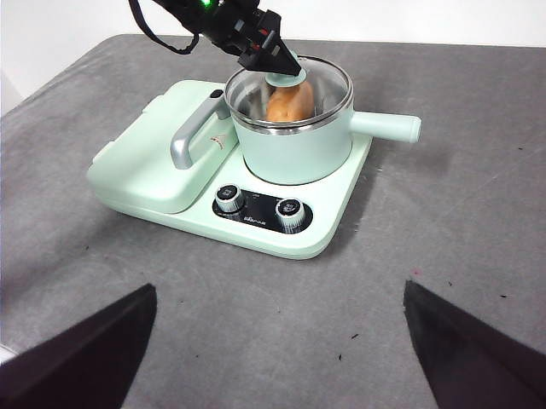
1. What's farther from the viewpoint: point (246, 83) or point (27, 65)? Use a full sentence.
Of the two, point (246, 83) and point (27, 65), the farther is point (27, 65).
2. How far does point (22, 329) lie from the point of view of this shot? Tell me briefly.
The photo places point (22, 329) at a depth of 48.6 cm.
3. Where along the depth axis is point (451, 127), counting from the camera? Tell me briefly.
Point (451, 127) lies at roughly 59.1 cm from the camera.
